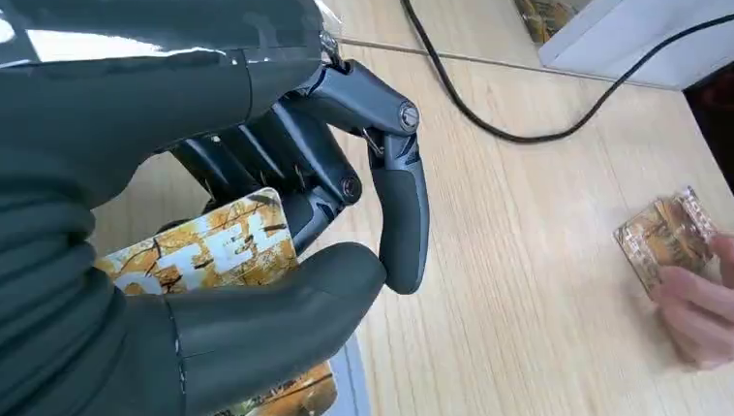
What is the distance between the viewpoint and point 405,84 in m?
0.257

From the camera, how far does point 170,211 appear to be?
7.47 inches

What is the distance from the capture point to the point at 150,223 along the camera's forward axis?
0.184m

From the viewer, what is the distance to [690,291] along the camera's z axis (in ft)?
0.868

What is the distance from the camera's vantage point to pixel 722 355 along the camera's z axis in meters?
0.258
